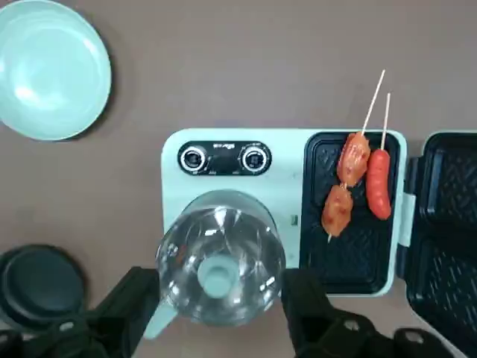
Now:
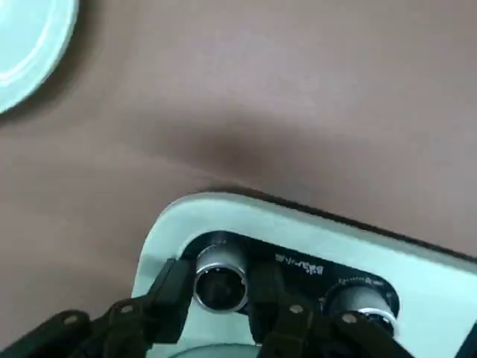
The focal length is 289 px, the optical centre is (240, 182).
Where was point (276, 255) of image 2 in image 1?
[214, 145]
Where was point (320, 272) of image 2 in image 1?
[233, 147]
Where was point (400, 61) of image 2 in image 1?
[248, 56]
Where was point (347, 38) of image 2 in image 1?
[222, 54]
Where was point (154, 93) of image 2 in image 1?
[150, 101]
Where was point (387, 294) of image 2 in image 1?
[264, 148]
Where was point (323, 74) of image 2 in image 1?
[218, 71]
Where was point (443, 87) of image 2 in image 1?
[270, 61]
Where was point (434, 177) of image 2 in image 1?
[282, 100]
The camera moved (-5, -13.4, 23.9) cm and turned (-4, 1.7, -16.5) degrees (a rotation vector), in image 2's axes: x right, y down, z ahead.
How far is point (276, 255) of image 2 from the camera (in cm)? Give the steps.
Same point in image 1: (214, 145)
Lens distortion: small
Without the rotation = (214, 145) rotated by (4, -1.7, 16.5) degrees = (220, 117)
Disparity in y = 117 - 255 = -138 px
Pixels from centre = 117 - 182 = -65 px
Depth = (focal length * move down - pixels from centre * move ahead) / disparity = (289 * (-13.4) - (-65) * 23.9) / (-138) = (-3872.6 - (-1553.5)) / (-138) = -2319.1 / (-138) = 16.8 cm
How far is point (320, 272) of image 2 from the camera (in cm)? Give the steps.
Same point in image 1: (233, 147)
Lens distortion: small
Without the rotation = (233, 147) rotated by (4, -1.7, 16.5) degrees = (238, 125)
Disparity in y = 125 - 272 = -147 px
Pixels from centre = 125 - 182 = -57 px
Depth = (focal length * move down - pixels from centre * move ahead) / disparity = (289 * (-13.4) - (-57) * 23.9) / (-147) = (-3872.6 - (-1362.3)) / (-147) = -2510.3 / (-147) = 17.1 cm
